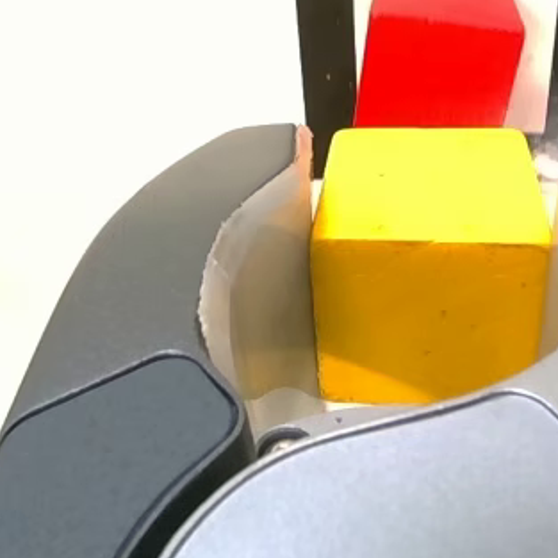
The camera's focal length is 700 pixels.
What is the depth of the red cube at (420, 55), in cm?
18.0
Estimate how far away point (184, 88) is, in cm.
23.9
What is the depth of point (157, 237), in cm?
9.1
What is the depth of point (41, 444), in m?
0.067
